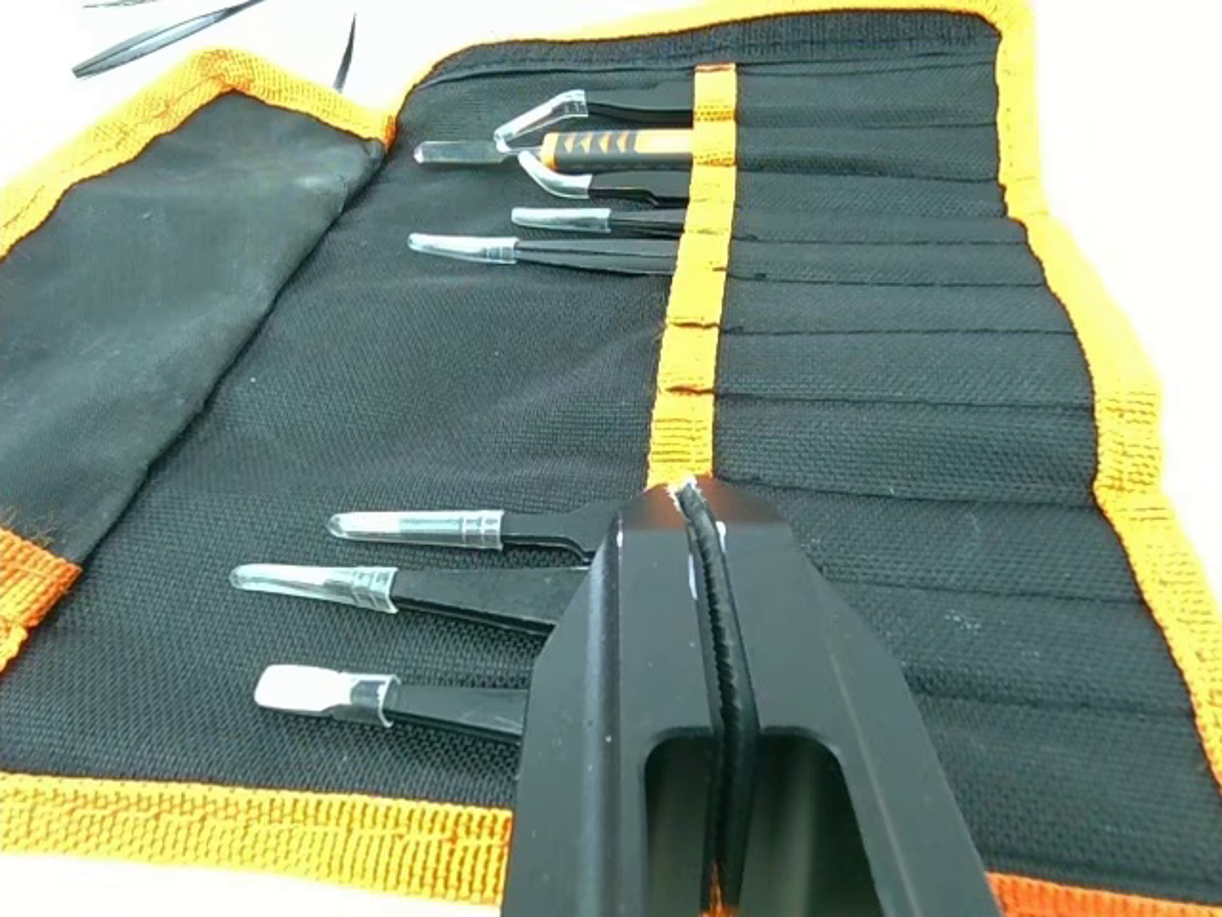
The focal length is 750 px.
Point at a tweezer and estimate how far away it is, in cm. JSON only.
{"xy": [669, 104], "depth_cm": 19.2}
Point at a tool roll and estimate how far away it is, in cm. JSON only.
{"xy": [875, 344], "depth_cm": 13.8}
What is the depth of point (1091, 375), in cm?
12.6
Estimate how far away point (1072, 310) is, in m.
0.137
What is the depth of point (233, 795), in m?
0.103
